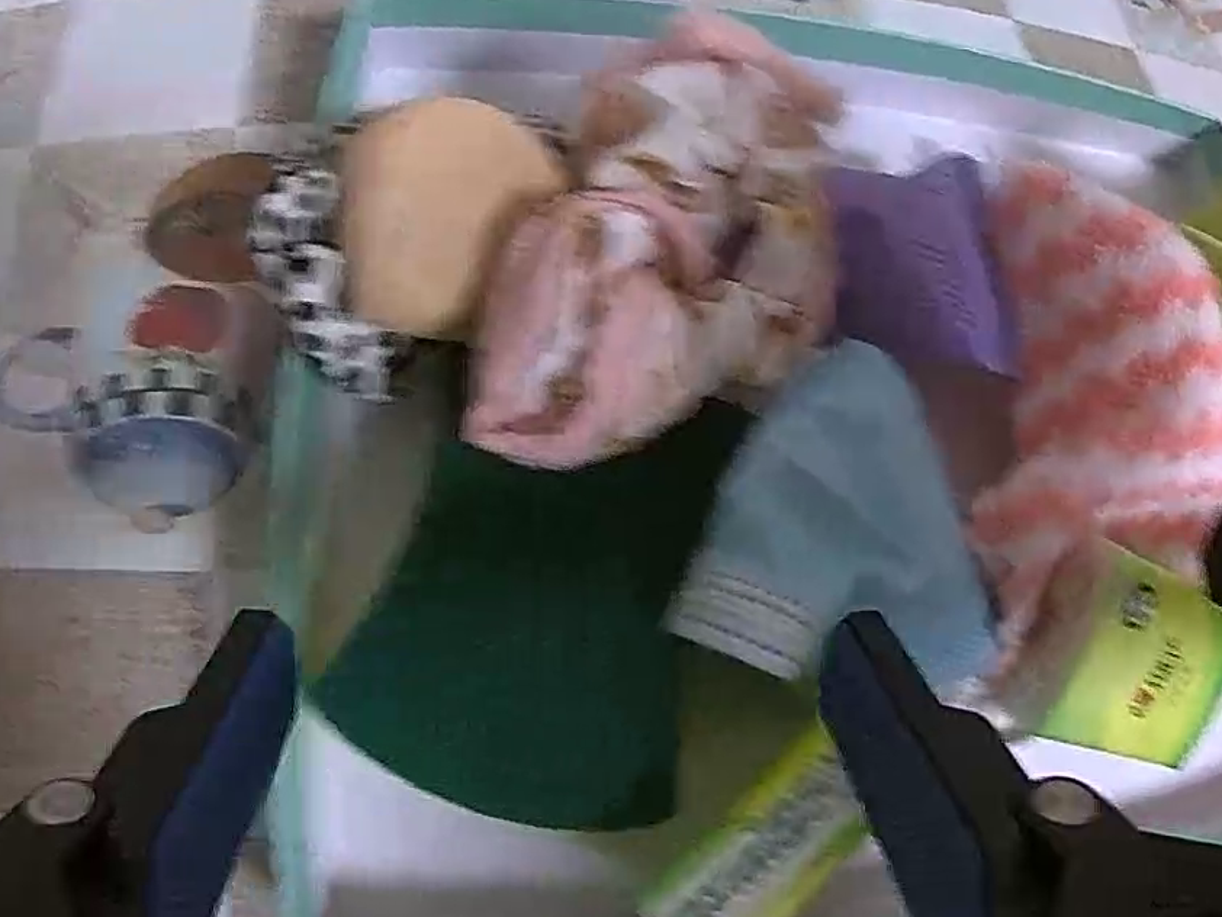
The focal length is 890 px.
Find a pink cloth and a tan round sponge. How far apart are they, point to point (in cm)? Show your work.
Pink cloth: at (666, 283), depth ≈ 15.8 cm
Tan round sponge: at (440, 179), depth ≈ 16.2 cm
Offset in the image plane ≈ 4.6 cm
Depth offset = 16.2 - 15.8 = 0.4 cm
Total distance = sqrt(offset in the image plane^2 + depth offset^2) = sqrt(4.6^2 + 0.4^2) = 4.6 cm
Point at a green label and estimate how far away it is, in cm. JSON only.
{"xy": [1166, 650], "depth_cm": 16.6}
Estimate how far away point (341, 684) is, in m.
0.16
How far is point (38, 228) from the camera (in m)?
0.21
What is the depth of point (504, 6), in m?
0.22
